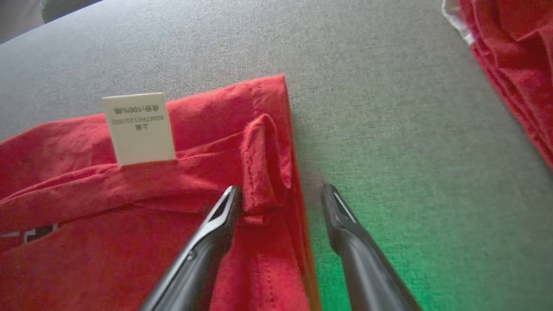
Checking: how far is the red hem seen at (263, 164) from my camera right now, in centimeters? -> 9.4 cm
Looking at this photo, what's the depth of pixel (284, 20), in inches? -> 5.8 in
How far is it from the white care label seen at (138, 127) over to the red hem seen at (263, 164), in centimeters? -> 6.4 cm
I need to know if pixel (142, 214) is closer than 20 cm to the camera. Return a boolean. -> true
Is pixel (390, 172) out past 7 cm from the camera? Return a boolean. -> true
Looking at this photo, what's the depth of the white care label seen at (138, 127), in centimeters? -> 10.1 cm
